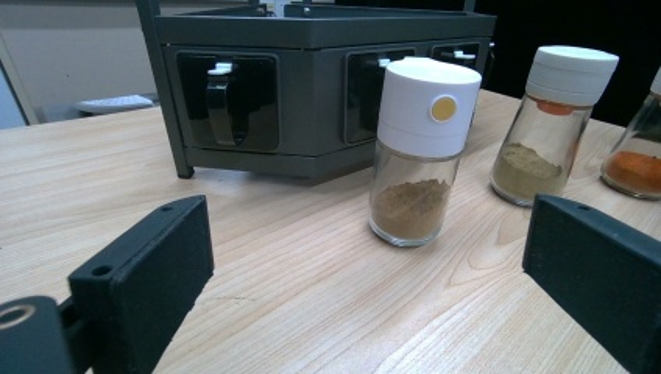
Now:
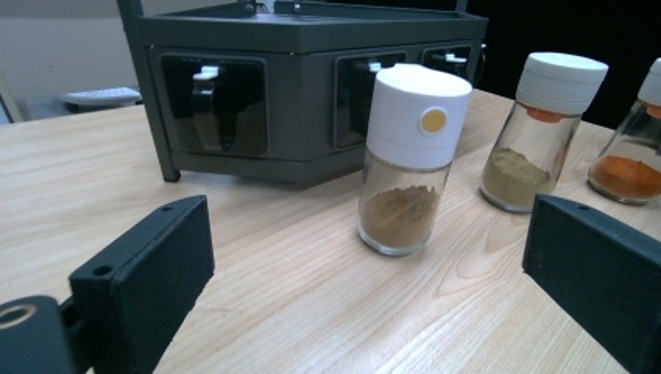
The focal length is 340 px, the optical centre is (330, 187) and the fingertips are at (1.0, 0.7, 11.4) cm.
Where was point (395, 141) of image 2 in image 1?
[405, 130]
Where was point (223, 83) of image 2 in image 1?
[236, 79]
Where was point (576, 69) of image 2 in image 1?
[586, 60]
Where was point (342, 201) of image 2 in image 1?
[353, 196]
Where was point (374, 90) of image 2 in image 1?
[384, 81]
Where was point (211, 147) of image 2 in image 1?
[224, 142]
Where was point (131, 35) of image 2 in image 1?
[148, 34]
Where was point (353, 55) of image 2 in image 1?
[363, 50]
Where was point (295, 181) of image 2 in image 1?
[306, 176]
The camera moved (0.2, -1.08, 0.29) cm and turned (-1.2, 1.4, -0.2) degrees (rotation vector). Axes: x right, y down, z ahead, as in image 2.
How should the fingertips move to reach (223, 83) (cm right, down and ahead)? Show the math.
Same point in image 1: (236, 79)
Lens distortion: small
Without the rotation = (236, 79) rotated by (1.2, -1.4, 0.2) degrees = (227, 70)
Disparity in y = 70 - 83 = -13 px
Pixels from centre = 70 - 187 = -117 px
Depth = (focal length * move down - pixels from centre * move ahead) / disparity = (340 * (-1.08) - (-117) * 0.29) / (-13) = (-367.2 - (-33.93)) / (-13) = -333.27 / (-13) = 25.6 cm
Right of the camera = (x - centre x) * depth / focal length = (223 - 330) * 25.6 / 340 = -8.1 cm
Down from the camera = (y - centre y) * depth / focal length = (83 - 187) * 25.6 / 340 = -7.8 cm
From the fingertips = (right, down, depth) - fingertips = (-8.1, -7.8, 25.6) - (1.0, 0.7, 11.4) = (-9.1, -8.5, 14.2) cm
Between the fingers? no
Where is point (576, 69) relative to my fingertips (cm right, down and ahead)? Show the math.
Same point in image 1: (586, 60)
Lens distortion: small
Without the rotation = (586, 60) rotated by (1.2, -1.4, 0.2) degrees = (576, 55)
Disparity in y = 55 - 69 = -14 px
Pixels from centre = 55 - 187 = -132 px
Depth = (focal length * move down - pixels from centre * move ahead) / disparity = (340 * (-1.08) - (-132) * 0.29) / (-14) = (-367.2 - (-38.28)) / (-14) = -328.92 / (-14) = 23.5 cm
Right of the camera ≈ 17.2 cm
Down from the camera ≈ -8.3 cm
From the fingertips = (right, down, depth) - fingertips = (17.2, -8.3, 23.5) - (1.0, 0.7, 11.4) = (16.2, -9.0, 12.1) cm
Between the fingers? no
